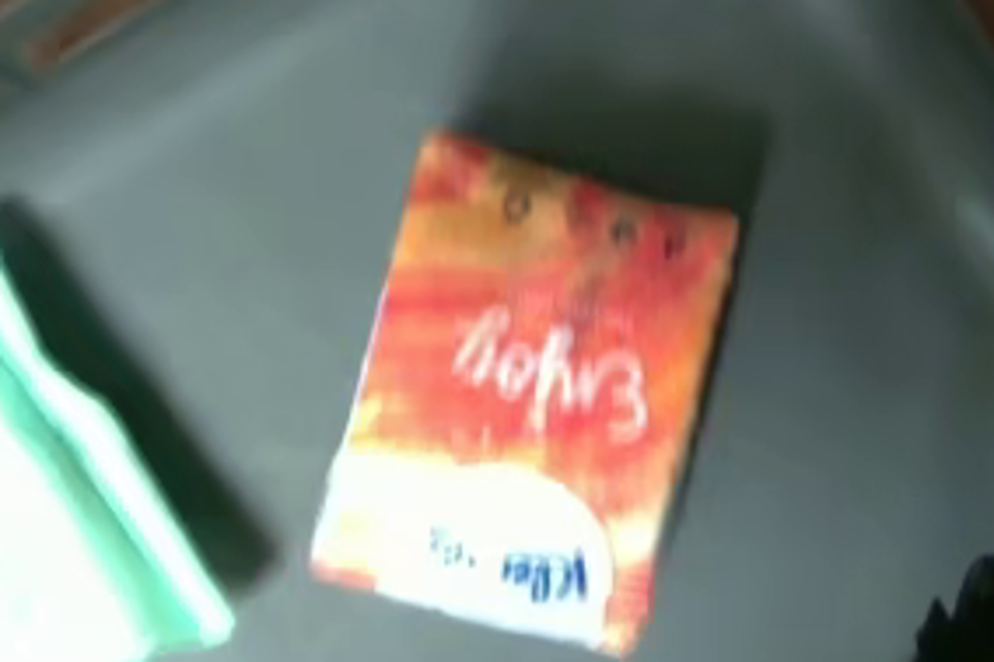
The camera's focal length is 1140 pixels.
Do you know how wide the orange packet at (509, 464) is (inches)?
2.0 inches

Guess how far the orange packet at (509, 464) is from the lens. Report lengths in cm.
17.8 centimeters

